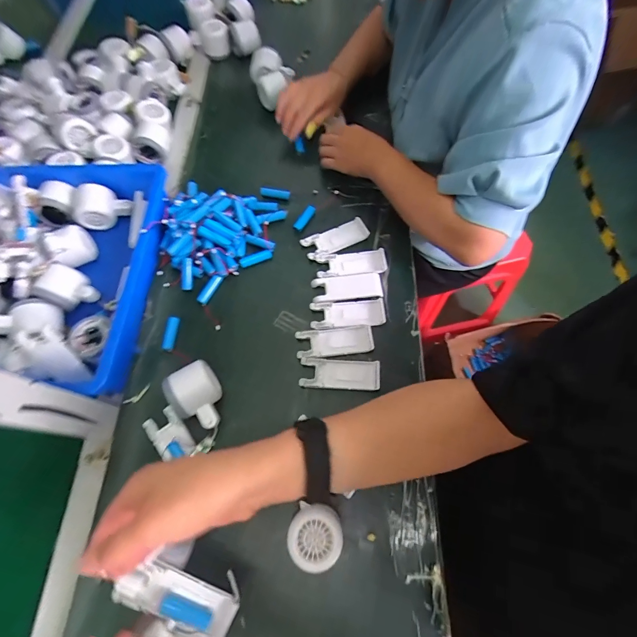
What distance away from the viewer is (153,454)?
436 mm

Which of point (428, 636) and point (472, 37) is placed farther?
point (472, 37)

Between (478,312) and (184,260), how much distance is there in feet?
3.614

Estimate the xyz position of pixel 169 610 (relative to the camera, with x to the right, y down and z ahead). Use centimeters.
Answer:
(-13.4, 26.3, 31.3)

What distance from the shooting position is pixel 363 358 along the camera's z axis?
483 mm

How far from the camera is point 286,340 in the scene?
50.2 cm

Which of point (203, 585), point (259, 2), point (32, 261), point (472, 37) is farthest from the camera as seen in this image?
point (259, 2)

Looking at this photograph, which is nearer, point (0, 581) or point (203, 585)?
point (203, 585)

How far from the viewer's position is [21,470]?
2.579ft

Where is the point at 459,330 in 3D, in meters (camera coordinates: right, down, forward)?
(0.478, 0.039, 1.176)

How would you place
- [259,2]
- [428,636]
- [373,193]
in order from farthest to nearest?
[259,2], [373,193], [428,636]

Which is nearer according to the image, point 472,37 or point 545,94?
point 545,94

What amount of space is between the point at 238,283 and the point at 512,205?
0.392 meters

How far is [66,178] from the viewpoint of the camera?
0.574 metres

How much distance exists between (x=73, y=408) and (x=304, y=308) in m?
0.306

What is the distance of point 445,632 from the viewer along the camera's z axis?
367 millimetres

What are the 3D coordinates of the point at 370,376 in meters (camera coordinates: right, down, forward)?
(0.071, 0.078, 0.469)

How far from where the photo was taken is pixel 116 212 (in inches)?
22.94

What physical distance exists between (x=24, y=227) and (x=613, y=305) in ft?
2.479

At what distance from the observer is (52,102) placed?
0.692 m

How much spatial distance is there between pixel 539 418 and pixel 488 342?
1090 millimetres

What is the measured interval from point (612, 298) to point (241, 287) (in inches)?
17.53

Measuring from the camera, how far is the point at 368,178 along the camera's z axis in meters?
0.580
